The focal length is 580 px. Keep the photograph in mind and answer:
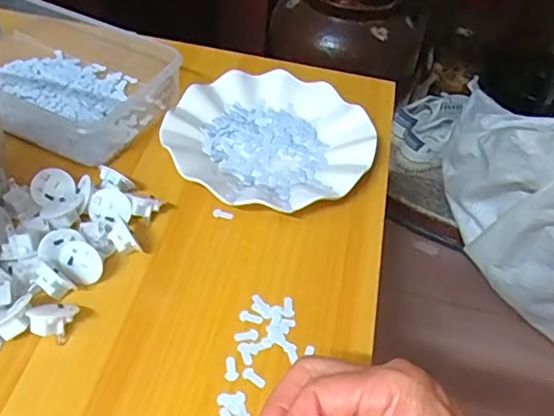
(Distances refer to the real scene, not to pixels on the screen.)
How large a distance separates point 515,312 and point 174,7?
0.959 m

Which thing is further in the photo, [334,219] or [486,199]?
[486,199]

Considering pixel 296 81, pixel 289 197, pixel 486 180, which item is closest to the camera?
pixel 289 197

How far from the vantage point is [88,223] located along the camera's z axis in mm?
435

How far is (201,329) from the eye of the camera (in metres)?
0.402

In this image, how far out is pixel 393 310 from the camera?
3.485 ft

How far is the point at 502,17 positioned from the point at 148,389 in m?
1.178

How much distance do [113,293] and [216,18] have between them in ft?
3.414

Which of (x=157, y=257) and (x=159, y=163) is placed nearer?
(x=157, y=257)

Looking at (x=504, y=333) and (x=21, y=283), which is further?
(x=504, y=333)

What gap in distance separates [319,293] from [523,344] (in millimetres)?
742

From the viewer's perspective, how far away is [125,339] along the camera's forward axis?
391mm

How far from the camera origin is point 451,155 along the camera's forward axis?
1.139 m

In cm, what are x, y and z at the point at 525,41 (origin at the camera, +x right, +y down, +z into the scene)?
(55.6, -37.1, 129.1)

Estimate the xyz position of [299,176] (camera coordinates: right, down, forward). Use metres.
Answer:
(0.020, -0.028, 0.514)

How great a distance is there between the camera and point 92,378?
0.371 metres

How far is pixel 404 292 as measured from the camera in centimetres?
109.0

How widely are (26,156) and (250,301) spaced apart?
0.819ft

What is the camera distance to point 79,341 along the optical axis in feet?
1.276

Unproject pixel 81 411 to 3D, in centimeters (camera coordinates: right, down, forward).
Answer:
(-12.1, 12.6, 35.6)

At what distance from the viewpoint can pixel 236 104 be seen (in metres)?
0.569

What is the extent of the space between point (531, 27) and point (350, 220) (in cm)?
98.9

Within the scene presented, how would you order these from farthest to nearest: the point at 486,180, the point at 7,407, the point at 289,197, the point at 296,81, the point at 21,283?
the point at 486,180
the point at 296,81
the point at 289,197
the point at 21,283
the point at 7,407
